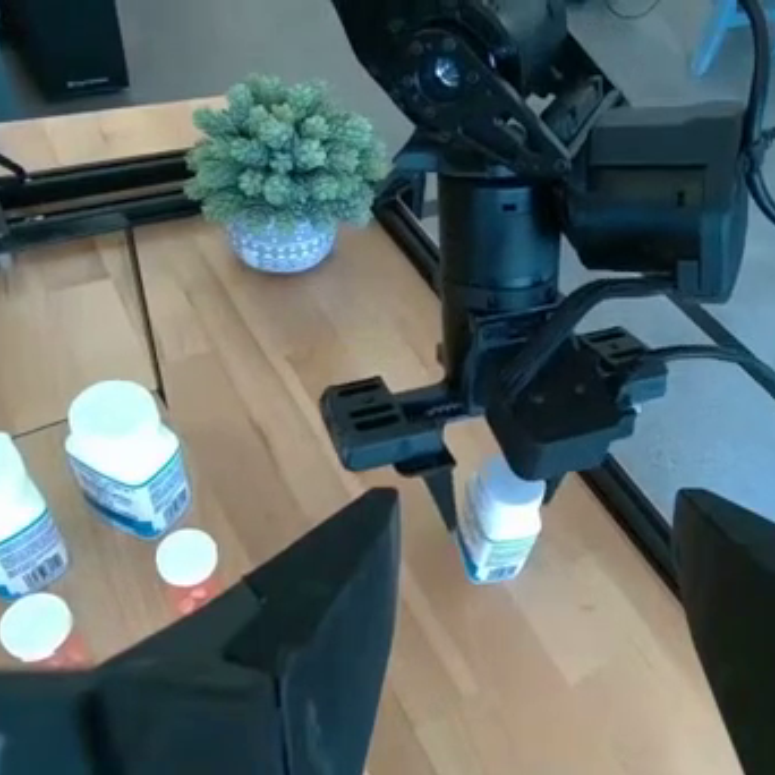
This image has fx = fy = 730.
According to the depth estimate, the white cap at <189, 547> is 33.8 cm from the camera.
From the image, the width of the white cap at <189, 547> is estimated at 2.7 cm.
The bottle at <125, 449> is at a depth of 35.0 cm.
